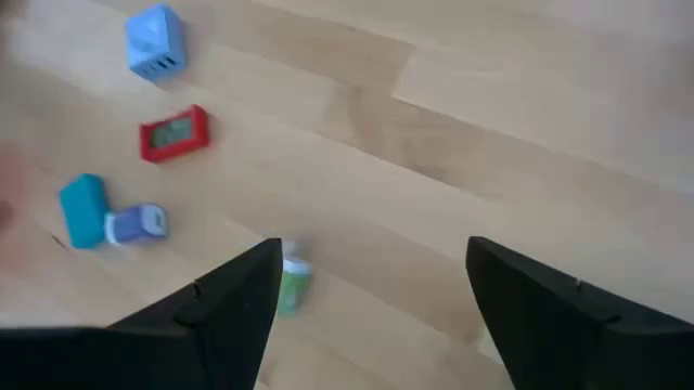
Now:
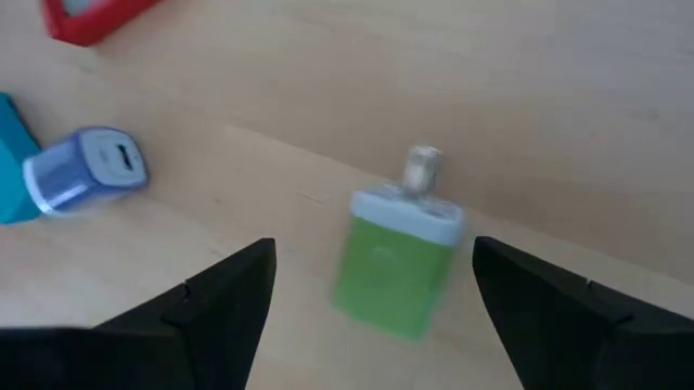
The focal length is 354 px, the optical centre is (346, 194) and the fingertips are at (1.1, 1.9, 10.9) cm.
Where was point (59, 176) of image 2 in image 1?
[124, 223]
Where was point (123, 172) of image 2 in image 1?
[156, 228]
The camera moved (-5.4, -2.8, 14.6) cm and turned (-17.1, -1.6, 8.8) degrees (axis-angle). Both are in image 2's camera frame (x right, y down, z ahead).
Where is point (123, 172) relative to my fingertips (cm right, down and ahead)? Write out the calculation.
Match in image 1: (156, 228)
Lens distortion: small
Without the rotation = (156, 228) rotated by (17.1, 1.6, -8.8) degrees = (167, 150)
Parallax in x = 167 - 123 = 44 px
Pixels from centre = 167 - 346 = -179 px
Depth = (focal length × move right - pixels from centre × move ahead) / parallax = (354 × (-5.4) - (-179) × 14.6) / 44 = (-1911.6 - (-2613.4)) / 44 = 701.8 / 44 = 15.9 cm
Right of the camera = (x - centre x) × depth / focal length = (123 - 346) × 15.9 / 354 = -10.0 cm
Down from the camera = (y - centre y) × depth / focal length = (172 - 194) × 15.9 / 354 = -1.0 cm
From the fingertips = (right, down, depth) - fingertips = (-10.0, -1.0, 15.9) - (1.1, 1.9, 10.9) = (-11.1, -2.9, 5.0) cm
Is that point where the fingertips would close? no
